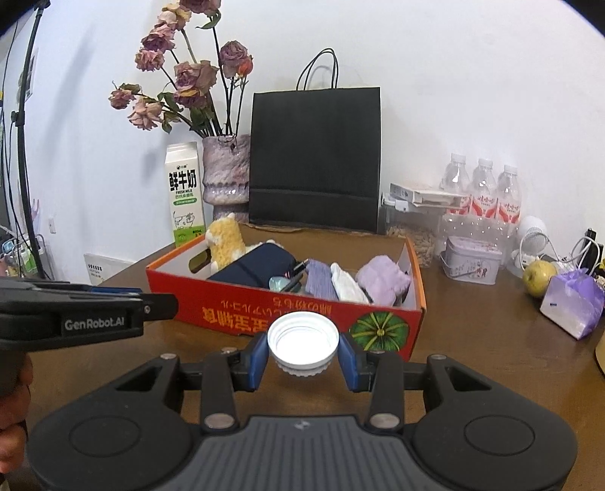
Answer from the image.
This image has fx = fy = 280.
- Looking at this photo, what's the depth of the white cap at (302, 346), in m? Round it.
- Close to 0.13m.
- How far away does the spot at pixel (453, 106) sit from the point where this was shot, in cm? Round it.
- Around 44cm.
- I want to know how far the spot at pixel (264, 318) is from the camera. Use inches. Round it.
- It's roughly 11in from the lens.
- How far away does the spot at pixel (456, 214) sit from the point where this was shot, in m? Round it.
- 0.48m from the camera.
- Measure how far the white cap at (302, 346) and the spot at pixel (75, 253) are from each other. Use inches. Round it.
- Best guess: 57in.
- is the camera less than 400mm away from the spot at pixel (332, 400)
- yes
